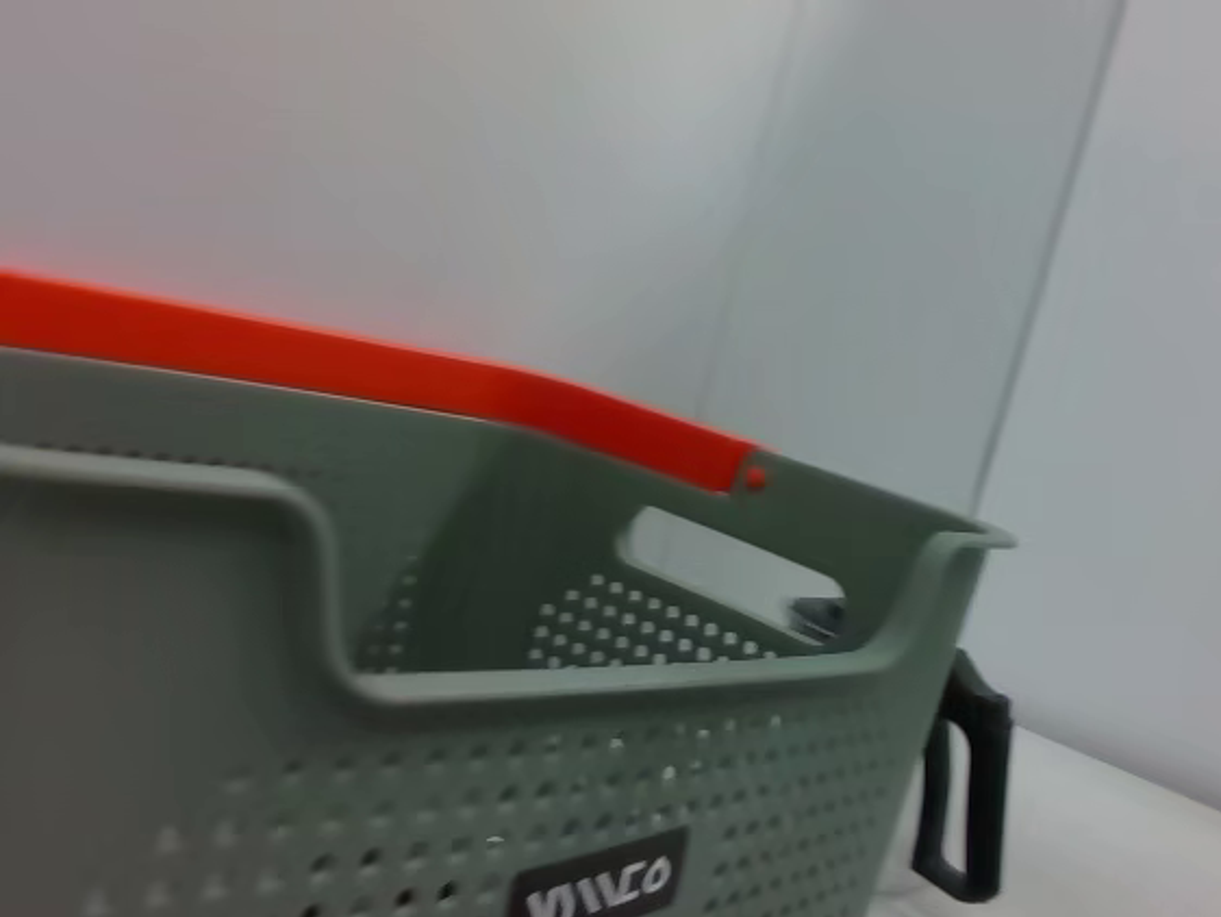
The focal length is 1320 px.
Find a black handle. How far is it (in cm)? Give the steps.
Pixel: (972, 705)
Edge pixels: (954, 899), (972, 663)
Size in the image = sqrt((972 - 954)^2 + (899 - 663)^2) = 237 px
True size ≈ 10.3 cm
Depth = focal length * true size / size in the image = 1320 * 10.3 / 237 = 57.4 cm
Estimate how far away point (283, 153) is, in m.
0.472
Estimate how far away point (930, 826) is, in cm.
59.9
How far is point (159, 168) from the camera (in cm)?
43.9
